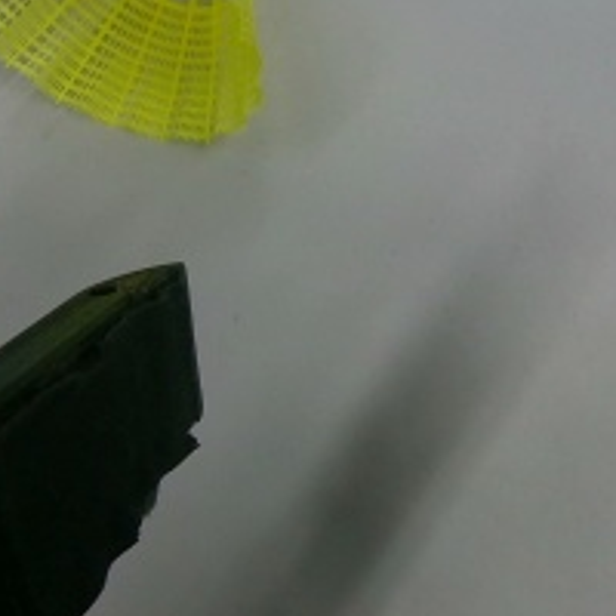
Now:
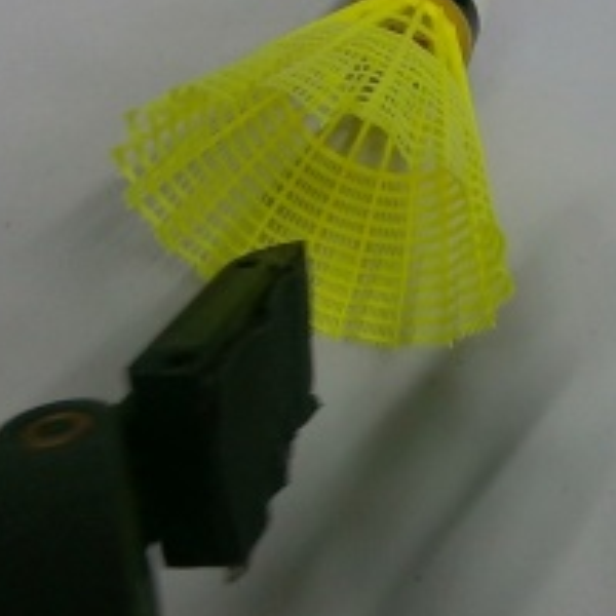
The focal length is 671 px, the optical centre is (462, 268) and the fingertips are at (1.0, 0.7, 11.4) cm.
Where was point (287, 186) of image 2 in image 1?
[110, 19]
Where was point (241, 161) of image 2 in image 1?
out of view
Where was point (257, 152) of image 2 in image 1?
out of view
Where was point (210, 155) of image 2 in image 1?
out of view
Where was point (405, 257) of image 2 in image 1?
[211, 71]
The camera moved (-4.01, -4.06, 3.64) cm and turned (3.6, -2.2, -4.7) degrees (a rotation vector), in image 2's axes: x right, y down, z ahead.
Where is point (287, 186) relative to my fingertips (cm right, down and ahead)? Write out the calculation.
Same point in image 1: (110, 19)
Lens distortion: small
Without the rotation = (110, 19) rotated by (-3.6, 2.2, 4.7) degrees = (168, 44)
Shift in y = 44 - 186 = -142 px
Pixels from centre = 44 - 268 = -224 px
Depth = (focal length · move down - pixels from centre · move ahead) / shift = (671 · (-4.06) - (-224) · 3.64) / (-142) = (-2724.26 - (-815.36)) / (-142) = -1908.9 / (-142) = 13.4 cm
Right of the camera = (x - centre x) · depth / focal length = (287 - 462) · 13.4 / 671 = -3.5 cm
Down from the camera = (y - centre y) · depth / focal length = (186 - 268) · 13.4 / 671 = -1.6 cm
From the fingertips = (right, down, depth) - fingertips = (-3.5, -1.6, 13.4) - (1.0, 0.7, 11.4) = (-4.5, -2.3, 2.0) cm
Between the fingers? no
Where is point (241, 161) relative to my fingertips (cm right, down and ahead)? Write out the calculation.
Same point in image 1: out of view, so can't triangulate
Depth ≈ 12.6 cm
Right of the camera = (x - centre x) · depth / focal length = (241 - 462) · 12.6 / 671 = -4.1 cm
Down from the camera = (y - centre y) · depth / focal length = (161 - 268) · 12.6 / 671 = -2.0 cm
From the fingertips = (right, down, depth) - fingertips = (-4.1, -2.0, 12.6) - (1.0, 0.7, 11.4) = (-5.1, -2.7, 1.2) cm
Between the fingers? no
